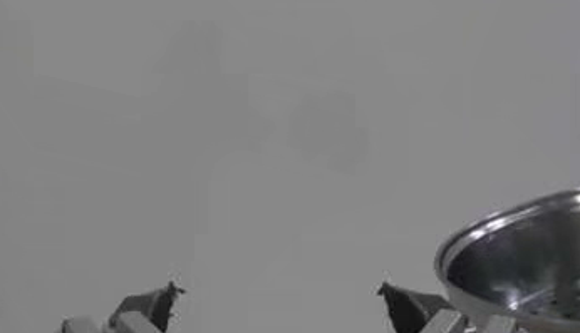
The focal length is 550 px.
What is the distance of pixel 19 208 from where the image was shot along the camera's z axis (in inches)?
24.19

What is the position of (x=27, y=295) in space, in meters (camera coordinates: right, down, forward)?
(-0.310, 0.152, 0.628)

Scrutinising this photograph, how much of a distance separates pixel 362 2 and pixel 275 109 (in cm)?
15.7

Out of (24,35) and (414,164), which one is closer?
(24,35)

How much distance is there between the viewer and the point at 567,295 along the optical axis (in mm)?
422

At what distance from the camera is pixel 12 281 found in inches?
24.56

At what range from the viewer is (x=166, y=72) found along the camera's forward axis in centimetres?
61.9

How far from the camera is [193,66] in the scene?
622 mm

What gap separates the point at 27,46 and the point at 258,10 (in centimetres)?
26.2

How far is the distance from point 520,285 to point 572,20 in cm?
38.9

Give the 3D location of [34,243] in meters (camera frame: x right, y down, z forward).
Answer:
(-0.299, 0.090, 0.622)

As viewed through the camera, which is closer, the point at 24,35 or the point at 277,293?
the point at 24,35

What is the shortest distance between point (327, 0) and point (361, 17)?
0.04 meters

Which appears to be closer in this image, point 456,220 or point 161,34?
point 161,34

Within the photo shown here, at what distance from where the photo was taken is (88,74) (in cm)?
60.8

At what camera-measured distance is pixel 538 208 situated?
17.26 inches

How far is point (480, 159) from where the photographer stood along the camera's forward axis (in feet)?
2.22

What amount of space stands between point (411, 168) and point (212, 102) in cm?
24.8

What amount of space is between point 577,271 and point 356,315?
1.000ft

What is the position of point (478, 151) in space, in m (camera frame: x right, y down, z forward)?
(0.224, -0.018, 0.675)

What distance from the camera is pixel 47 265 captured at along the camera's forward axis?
2.058 ft
